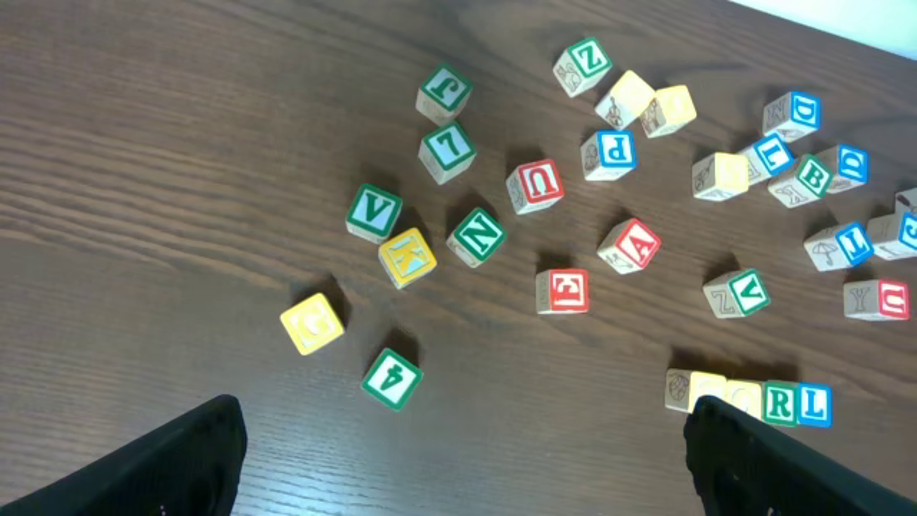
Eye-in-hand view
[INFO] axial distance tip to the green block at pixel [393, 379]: 165 millimeters.
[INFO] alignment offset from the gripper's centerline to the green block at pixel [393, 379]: Left 44 millimeters / down 130 millimeters.
